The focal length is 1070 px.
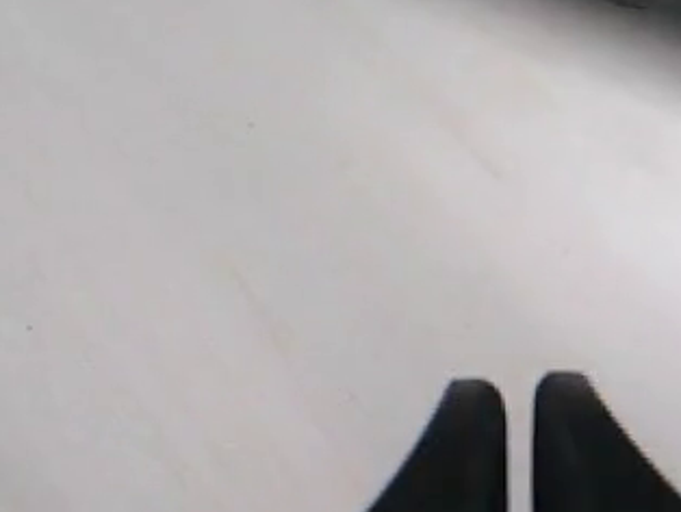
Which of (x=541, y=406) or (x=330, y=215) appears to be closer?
(x=541, y=406)

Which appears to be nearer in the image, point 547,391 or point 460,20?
point 547,391

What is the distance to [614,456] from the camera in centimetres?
9.3

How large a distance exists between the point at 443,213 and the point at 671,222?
47 millimetres

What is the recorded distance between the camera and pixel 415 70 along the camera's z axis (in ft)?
0.749

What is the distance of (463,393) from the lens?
4.36 inches

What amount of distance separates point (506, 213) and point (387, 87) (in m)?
0.039

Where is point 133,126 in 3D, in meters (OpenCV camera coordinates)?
(-0.047, -0.030, 0.254)

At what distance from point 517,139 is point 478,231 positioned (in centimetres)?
2.0

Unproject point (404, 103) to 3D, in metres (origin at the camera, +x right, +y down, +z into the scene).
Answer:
(0.014, -0.033, 0.228)

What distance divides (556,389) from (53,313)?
0.170 metres

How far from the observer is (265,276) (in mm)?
235

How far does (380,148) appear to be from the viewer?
22.9 cm

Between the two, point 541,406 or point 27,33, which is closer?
point 541,406

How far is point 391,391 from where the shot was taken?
0.220 metres

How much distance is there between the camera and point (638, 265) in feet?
0.666

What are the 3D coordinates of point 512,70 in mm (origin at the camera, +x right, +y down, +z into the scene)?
(36, -39, 219)

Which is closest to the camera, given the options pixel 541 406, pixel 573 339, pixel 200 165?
pixel 541 406

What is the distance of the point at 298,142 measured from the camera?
0.237 meters

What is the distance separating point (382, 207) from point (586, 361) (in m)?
0.054

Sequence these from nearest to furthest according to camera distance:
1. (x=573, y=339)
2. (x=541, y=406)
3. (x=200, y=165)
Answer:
(x=541, y=406)
(x=573, y=339)
(x=200, y=165)

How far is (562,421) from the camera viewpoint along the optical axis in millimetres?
101

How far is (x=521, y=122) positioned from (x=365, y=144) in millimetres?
35
